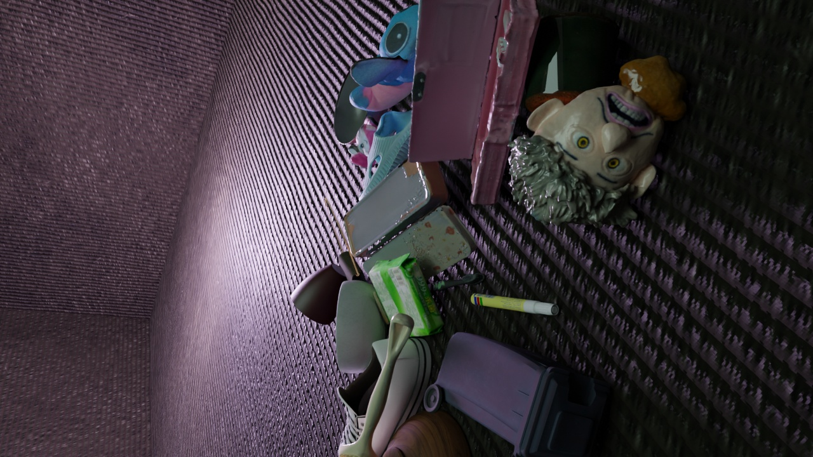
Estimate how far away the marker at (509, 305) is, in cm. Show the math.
Edge pixels: (470, 298), (559, 310)
Real size across the line of sight ≈ 9.9 cm
Apparent size = √((559 - 470)² + (310 - 298)²) = 90 px
Focal length ≈ 580 px
Depth = focal length × real size / apparent size = 580 × 9.9 / 90 = 63.8 cm
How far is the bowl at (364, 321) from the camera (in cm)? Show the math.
Edge pixels: (358, 280), (358, 373)
Real size across the line of sight ≈ 13.7 cm
Apparent size = 373 - 280 = 93 px
Depth = focal length × real size / apparent size = 580 × 13.7 / 93 = 85.4 cm
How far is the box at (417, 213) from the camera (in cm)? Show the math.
Edge pixels: (351, 254), (451, 208)
Real size across the line of sight ≈ 15.2 cm
Apparent size = √((451 - 351)² + (254 - 208)²) = 110 px
Depth = focal length × real size / apparent size = 580 × 15.2 / 110 = 80.1 cm
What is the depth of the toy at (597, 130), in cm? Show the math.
Edge pixels: (515, 201), (683, 79)
Real size across the line of sight ≈ 18.2 cm
Apparent size = √((683 - 515)² + (201 - 79)²) = 208 px
Depth = focal length × real size / apparent size = 580 × 18.2 / 208 = 50.8 cm
